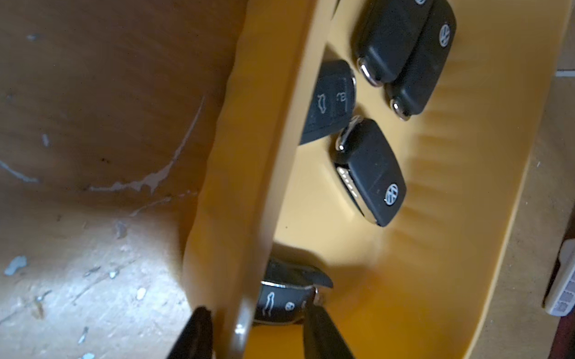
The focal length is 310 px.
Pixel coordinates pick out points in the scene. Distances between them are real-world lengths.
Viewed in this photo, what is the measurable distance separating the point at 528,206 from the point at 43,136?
1.671 ft

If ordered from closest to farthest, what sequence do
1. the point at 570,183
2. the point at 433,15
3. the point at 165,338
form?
the point at 165,338 → the point at 433,15 → the point at 570,183

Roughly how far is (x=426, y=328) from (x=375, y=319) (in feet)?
0.09

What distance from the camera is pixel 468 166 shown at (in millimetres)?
197

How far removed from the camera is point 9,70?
0.274ft

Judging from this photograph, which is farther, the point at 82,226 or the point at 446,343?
the point at 446,343

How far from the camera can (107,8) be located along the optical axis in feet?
0.31

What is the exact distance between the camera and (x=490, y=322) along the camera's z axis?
1.407 feet

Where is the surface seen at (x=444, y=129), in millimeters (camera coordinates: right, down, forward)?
(98, -31, 206)

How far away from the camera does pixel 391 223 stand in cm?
21.5

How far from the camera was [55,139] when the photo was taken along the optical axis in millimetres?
96

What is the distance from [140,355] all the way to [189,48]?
0.414ft

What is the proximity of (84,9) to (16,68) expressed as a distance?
0.091ft

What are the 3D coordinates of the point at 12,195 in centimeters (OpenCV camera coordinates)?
(-9.1, 0.5, 9.3)

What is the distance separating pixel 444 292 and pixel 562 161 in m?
0.42

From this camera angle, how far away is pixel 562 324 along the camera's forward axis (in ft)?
2.17

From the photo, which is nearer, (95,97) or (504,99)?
(95,97)

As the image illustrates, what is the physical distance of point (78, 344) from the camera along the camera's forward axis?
0.12 metres

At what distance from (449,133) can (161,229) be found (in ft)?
0.59

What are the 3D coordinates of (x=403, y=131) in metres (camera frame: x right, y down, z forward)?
(0.074, -0.030, 0.206)

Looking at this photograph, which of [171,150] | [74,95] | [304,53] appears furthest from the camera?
[171,150]

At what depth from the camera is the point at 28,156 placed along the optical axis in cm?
9.3

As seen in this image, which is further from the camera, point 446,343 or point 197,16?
point 446,343
